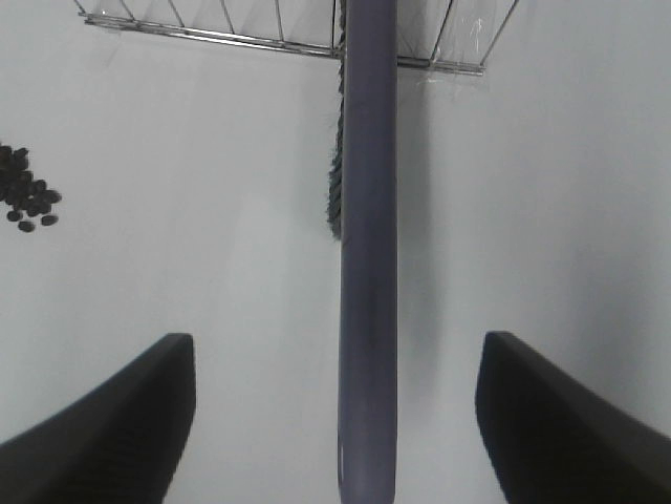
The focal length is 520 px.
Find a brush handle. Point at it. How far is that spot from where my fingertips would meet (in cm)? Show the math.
Where the fingertips would meet: at (336, 370), depth ~ 12.0 cm
Brush handle: at (367, 316), depth ~ 24.5 cm
Ahead = object depth - fingertip depth = 24.5 - 12.0 = 12.5 cm
Right of the fingertips ~ 1.5 cm
Down from the fingertips ~ 0.7 cm
Total distance = sqrt(ahead**2 + right**2 + down**2) = sqrt(12.5**2 + 1.5**2 + 0.7**2) = 12.6 cm
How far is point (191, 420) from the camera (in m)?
0.117
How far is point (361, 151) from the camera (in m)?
0.257
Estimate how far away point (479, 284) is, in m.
0.383
